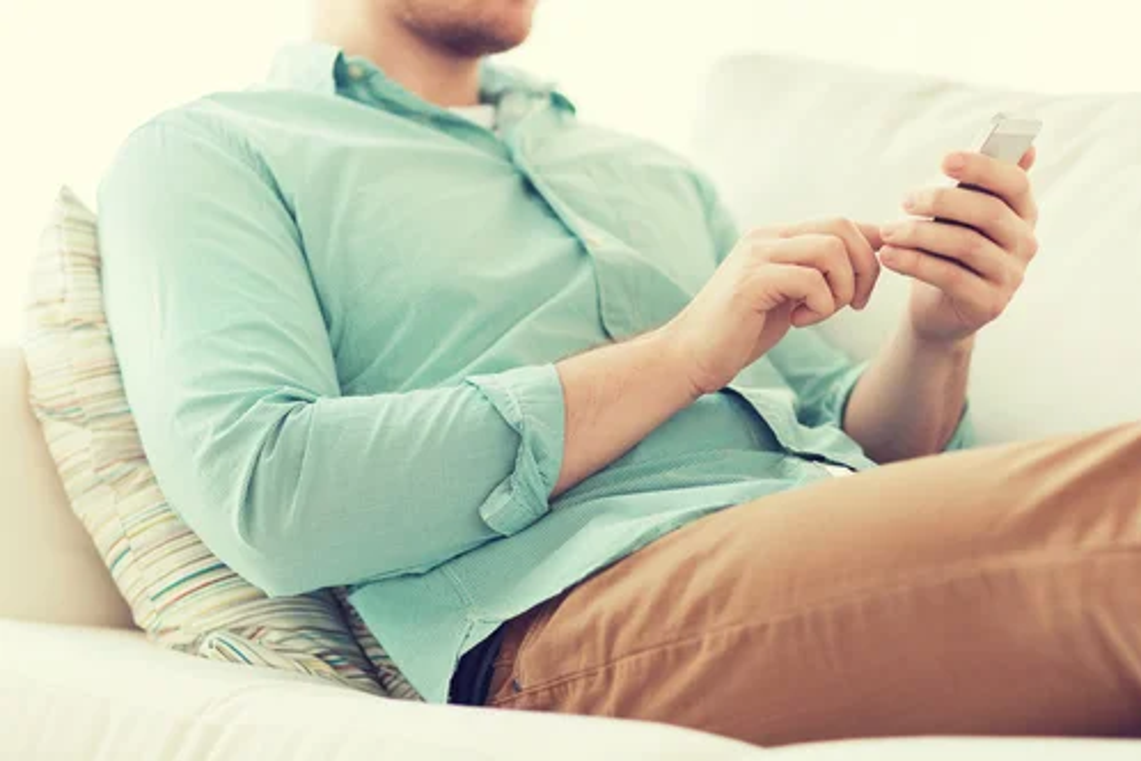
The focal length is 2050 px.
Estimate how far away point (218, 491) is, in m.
1.130
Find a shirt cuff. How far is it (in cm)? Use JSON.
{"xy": [532, 450], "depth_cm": 115.1}
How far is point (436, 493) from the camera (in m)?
1.128
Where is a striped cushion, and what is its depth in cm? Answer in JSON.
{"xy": [140, 505], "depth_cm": 122.7}
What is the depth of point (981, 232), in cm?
122.6
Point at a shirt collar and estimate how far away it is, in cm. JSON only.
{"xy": [335, 69], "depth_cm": 142.1}
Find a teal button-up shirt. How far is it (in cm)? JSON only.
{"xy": [425, 347], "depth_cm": 128.0}
